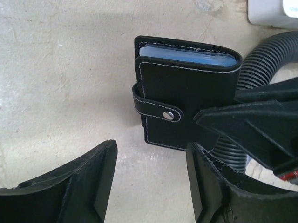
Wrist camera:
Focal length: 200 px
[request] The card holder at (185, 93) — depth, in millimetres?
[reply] About 151 mm
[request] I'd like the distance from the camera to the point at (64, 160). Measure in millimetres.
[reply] About 209 mm
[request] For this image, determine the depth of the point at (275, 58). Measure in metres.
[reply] About 0.254 m
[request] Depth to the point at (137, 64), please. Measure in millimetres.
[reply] About 142 mm
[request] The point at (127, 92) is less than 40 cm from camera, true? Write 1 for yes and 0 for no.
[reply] 1
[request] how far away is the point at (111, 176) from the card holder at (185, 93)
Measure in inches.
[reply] About 3.1 in
